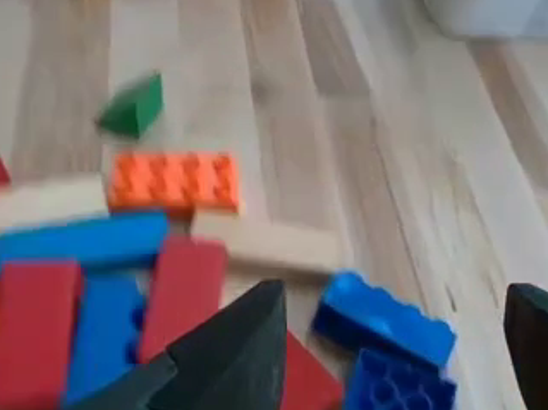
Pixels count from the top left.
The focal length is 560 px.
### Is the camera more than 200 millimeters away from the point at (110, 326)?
Yes.

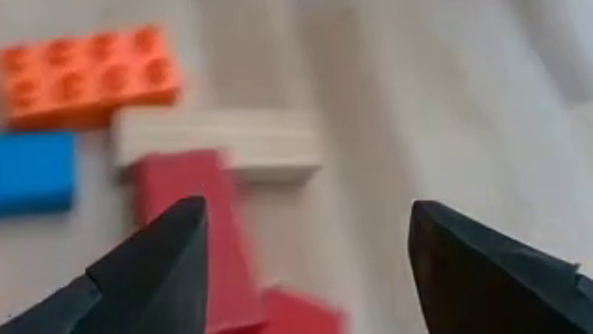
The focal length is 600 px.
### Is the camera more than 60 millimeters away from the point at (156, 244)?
Yes.

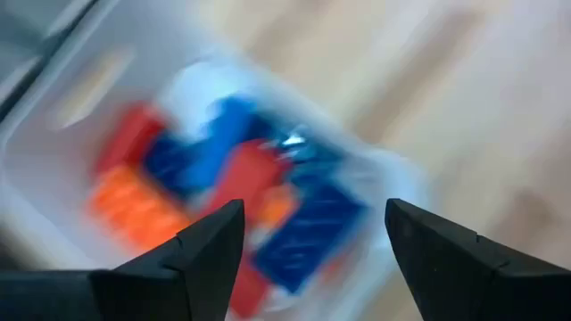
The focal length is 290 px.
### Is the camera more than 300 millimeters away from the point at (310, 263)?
No.

